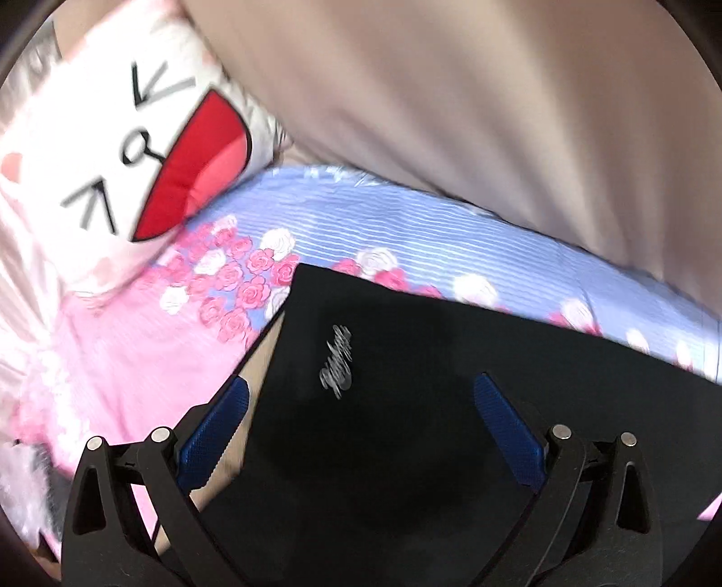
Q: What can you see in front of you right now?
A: A black cloth item with a small silver script logo lies on a pink and blue rose-patterned bed cover, with a white cartoon-face cushion and beige fabric behind it.
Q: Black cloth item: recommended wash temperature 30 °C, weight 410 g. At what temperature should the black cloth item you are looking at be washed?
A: It should be washed at 30 °C.
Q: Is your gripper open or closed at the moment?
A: It is open.
Q: Give me the depth of the small silver logo at (336, 363). I need it in centimetres. Round it. Write numbers in words.
A: Eighteen centimetres
